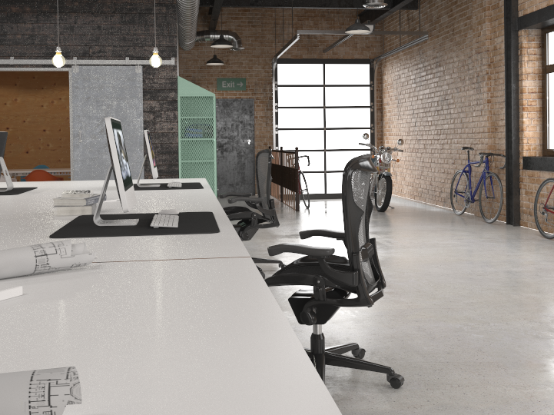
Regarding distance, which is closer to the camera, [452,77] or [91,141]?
[91,141]

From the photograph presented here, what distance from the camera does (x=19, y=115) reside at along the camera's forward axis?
46.0ft

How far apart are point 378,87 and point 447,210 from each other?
4761 millimetres

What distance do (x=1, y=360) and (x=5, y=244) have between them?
1.48 metres

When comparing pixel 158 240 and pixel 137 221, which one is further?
pixel 137 221

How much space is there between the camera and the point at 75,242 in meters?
2.62

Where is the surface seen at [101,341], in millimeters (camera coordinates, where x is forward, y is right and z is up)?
(1311, -330, -251)

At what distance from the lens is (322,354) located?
130 inches

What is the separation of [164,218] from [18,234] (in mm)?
661

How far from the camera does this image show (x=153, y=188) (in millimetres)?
5575

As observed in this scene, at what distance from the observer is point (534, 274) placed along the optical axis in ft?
19.0

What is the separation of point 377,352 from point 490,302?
57.0 inches

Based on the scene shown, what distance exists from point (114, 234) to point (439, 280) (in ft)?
11.3

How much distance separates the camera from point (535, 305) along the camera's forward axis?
4.73m

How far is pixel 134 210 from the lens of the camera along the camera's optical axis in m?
3.85

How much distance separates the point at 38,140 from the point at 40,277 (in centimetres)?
1302

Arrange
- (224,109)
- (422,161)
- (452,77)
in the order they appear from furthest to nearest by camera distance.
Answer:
1. (224,109)
2. (422,161)
3. (452,77)

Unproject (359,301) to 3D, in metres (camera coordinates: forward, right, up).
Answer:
(3.02, 0.36, -0.41)

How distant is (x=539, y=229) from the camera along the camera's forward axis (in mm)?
7977

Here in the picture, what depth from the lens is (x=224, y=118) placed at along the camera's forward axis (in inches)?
573

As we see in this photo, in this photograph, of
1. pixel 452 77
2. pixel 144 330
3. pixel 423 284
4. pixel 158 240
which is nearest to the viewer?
pixel 144 330

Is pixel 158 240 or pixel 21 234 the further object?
pixel 21 234

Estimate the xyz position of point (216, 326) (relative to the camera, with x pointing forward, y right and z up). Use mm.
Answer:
(1407, -123, -239)
